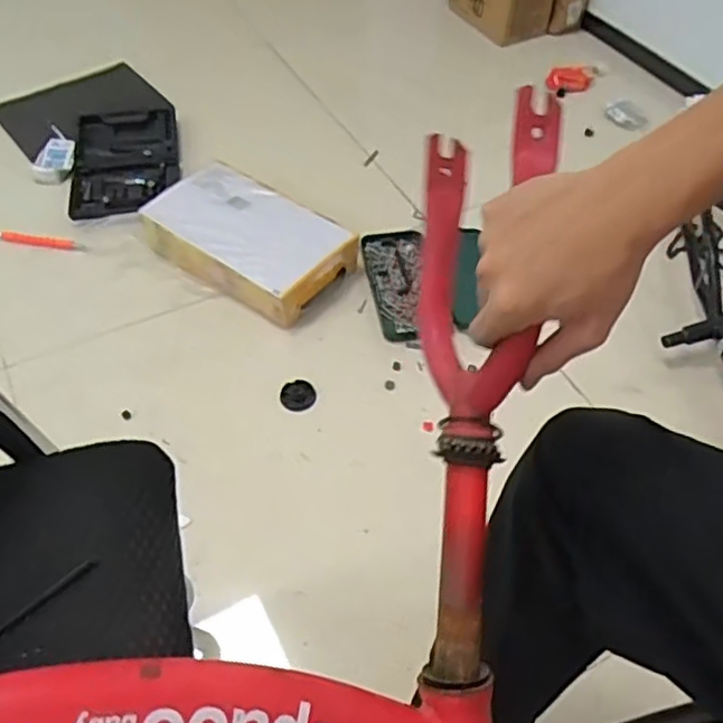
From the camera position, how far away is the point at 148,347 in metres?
1.13

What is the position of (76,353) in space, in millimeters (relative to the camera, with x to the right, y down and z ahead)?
(-462, -14, 1122)

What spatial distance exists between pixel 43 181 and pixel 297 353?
2.179 feet

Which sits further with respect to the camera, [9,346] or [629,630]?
[9,346]

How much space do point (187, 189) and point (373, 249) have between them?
1.151 ft

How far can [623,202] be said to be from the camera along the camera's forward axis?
36.3 centimetres

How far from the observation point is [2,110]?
1.52m

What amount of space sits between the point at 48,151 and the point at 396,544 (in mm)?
1069

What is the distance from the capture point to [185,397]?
107.9cm

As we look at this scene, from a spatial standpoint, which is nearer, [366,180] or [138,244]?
[138,244]

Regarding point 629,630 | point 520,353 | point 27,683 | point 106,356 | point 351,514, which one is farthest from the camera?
point 106,356

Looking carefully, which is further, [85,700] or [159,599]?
[159,599]

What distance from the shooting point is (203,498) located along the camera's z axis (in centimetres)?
98.0

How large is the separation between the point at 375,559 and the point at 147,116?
1.07 metres

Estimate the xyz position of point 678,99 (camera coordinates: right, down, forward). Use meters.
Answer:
(0.727, -0.602, 1.585)

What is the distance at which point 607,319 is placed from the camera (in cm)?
38.6

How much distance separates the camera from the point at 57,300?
1189mm

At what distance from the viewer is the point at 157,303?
3.892 ft

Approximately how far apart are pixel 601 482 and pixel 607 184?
20.7cm

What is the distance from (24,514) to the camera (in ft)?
1.55

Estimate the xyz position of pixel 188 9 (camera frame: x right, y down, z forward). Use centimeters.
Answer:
(-47.1, -95.9, 188.2)

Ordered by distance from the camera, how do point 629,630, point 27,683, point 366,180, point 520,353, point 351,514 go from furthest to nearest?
point 366,180
point 351,514
point 629,630
point 520,353
point 27,683

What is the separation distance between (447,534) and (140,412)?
2.393 ft
